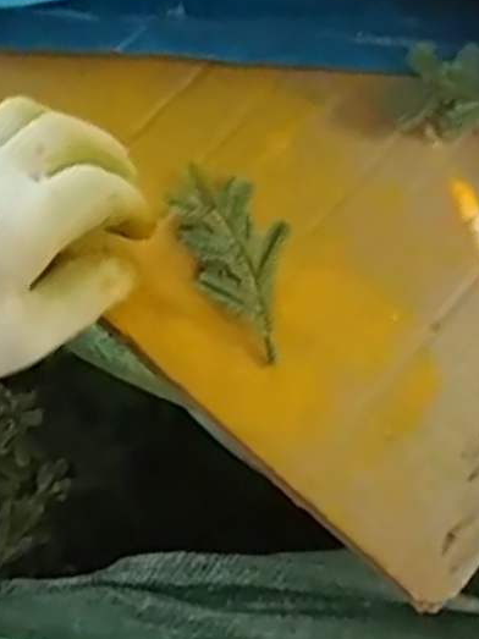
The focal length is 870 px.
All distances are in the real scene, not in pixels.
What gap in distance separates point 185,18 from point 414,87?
0.360ft

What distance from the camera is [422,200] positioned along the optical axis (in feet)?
1.272

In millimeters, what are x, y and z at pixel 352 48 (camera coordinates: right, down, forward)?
(53, -127, 417)

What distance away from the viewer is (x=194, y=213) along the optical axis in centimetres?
37.4

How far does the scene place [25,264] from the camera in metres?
0.298

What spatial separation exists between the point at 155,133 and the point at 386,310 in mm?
129

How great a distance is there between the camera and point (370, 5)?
425 mm

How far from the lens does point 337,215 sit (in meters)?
0.389

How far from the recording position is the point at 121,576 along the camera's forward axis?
0.508 meters

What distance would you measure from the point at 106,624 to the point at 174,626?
41 mm

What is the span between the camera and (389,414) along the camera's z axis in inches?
14.20

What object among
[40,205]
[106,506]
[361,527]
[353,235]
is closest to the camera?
[40,205]

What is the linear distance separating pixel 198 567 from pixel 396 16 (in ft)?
1.001

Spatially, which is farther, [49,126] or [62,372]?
[62,372]

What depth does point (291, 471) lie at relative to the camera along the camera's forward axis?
354 mm

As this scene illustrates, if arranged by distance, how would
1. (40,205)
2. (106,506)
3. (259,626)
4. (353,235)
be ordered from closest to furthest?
1. (40,205)
2. (353,235)
3. (259,626)
4. (106,506)

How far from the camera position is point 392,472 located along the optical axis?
0.352 meters

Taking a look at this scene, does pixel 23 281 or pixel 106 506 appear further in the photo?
pixel 106 506

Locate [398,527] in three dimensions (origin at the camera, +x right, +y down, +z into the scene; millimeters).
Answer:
(63, 82, 346)

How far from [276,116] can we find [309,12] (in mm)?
57

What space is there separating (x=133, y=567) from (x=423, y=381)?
231mm

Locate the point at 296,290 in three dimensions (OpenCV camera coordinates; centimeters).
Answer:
(2.4, -1.2, 37.6)

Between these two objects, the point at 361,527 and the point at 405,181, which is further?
the point at 405,181
